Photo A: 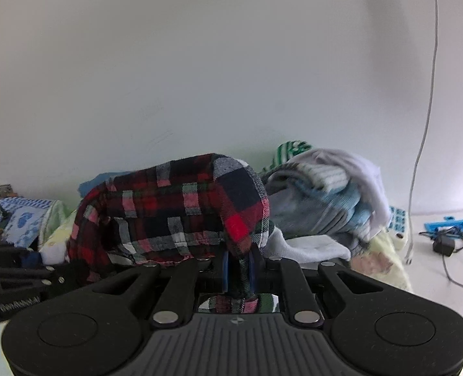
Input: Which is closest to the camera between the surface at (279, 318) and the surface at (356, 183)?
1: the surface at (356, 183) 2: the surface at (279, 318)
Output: 2
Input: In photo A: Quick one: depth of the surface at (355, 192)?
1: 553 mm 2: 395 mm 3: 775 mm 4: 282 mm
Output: 2
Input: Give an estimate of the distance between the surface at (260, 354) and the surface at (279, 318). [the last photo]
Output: 15 mm
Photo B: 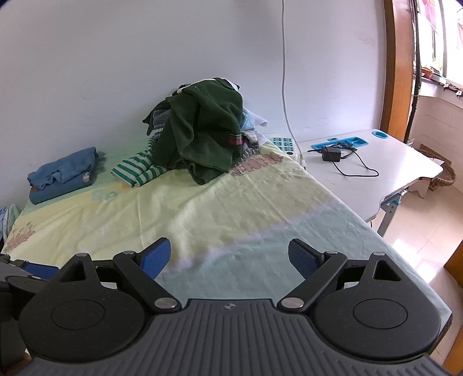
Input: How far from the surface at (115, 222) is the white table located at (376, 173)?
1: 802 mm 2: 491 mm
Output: 1
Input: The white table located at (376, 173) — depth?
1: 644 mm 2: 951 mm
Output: 1
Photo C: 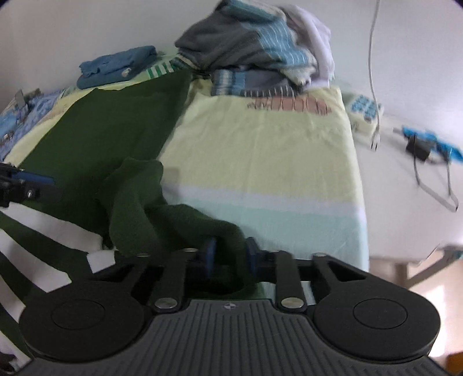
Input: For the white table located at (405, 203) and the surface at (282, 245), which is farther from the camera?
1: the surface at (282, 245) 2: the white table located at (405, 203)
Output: 2
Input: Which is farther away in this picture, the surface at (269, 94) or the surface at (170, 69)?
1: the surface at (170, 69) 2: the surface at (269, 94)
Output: 1
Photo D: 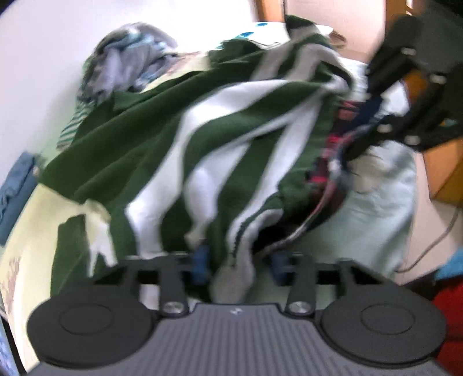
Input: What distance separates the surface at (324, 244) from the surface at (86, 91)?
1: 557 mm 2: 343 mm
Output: 1
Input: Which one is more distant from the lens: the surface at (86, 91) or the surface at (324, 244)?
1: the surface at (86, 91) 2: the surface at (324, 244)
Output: 1
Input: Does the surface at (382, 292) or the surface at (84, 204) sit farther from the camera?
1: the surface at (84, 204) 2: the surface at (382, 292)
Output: 1
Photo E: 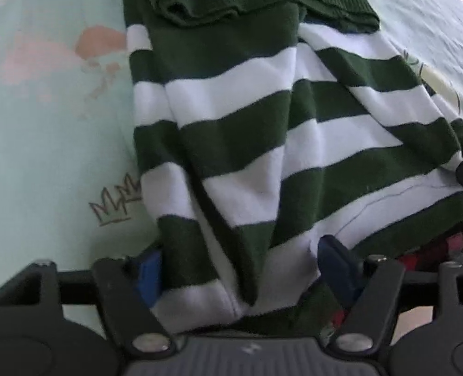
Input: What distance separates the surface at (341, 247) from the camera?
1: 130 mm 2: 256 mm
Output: 1
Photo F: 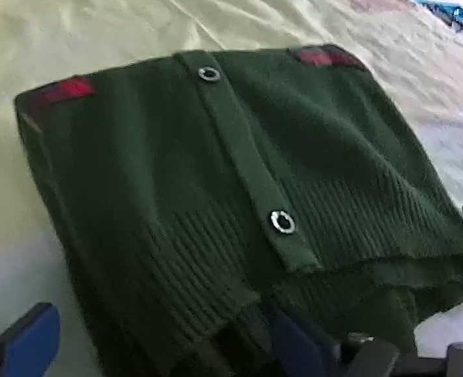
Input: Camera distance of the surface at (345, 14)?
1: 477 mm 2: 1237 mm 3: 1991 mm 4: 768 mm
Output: 1
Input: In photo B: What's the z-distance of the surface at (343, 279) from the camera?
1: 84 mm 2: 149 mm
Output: 1
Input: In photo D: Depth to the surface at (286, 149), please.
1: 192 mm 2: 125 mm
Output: 1
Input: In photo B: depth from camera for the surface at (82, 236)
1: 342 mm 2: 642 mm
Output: 1
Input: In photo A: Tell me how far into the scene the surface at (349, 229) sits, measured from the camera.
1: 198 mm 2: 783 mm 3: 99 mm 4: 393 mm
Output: 4
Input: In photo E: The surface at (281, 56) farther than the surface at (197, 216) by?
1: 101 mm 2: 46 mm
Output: 2
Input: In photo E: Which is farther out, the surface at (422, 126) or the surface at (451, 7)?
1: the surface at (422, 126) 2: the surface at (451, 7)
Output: 2
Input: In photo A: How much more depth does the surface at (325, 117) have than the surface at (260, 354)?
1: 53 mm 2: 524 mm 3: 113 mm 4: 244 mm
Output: 2
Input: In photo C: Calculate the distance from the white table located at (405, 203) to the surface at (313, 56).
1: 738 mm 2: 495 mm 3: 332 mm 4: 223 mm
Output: 3
